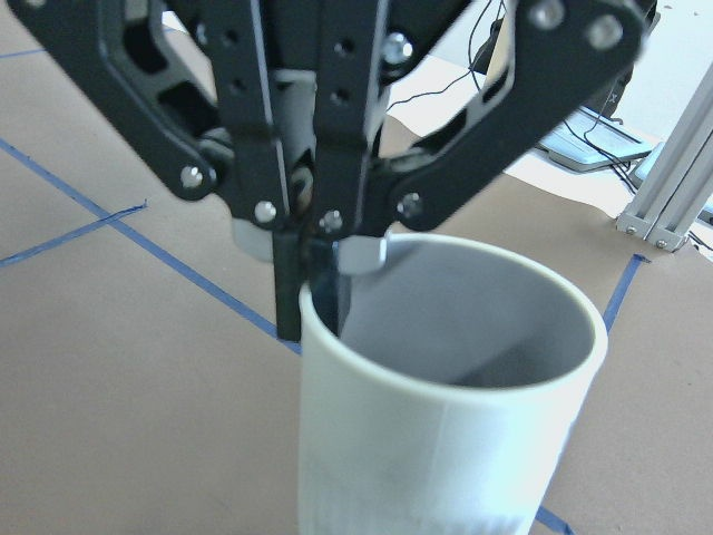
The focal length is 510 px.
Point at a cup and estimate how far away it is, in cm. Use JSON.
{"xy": [441, 401], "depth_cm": 11.0}
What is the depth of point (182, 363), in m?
0.352
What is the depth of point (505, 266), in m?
0.160
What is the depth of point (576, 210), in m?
0.599
